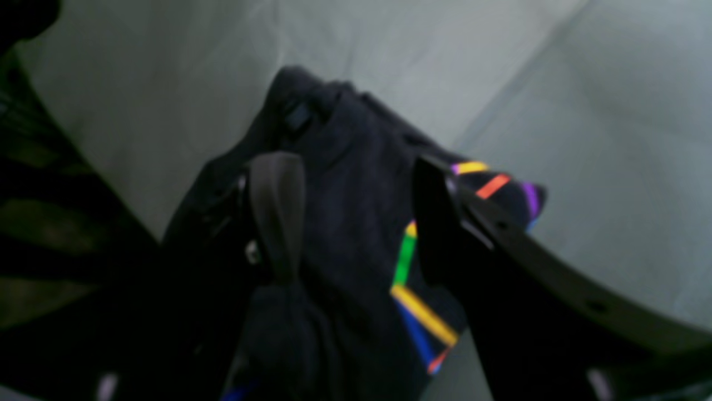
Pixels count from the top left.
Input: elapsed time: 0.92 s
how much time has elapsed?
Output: 0.92 seconds have elapsed.
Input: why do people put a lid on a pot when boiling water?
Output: it keeps the heat in so the water boils faster.
Input: From point (536, 62), how far is the t-shirt at (345, 184)? Round it.
Output: 0.20 m.
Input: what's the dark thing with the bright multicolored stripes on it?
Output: a piece of dark fabric, maybe clothing
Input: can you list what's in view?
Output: there's a dark cloth with colorful stripes, a grey surface under it, and black gripper fingers.
Input: How much more distant than point (332, 152) is point (707, 88)? Round it.
Output: 0.04 m.
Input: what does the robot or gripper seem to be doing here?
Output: it looks like it's handling or folding a piece of cloth.
Input: How far does the camera sit from the t-shirt at (345, 184)? Round it.
Output: 0.18 m.
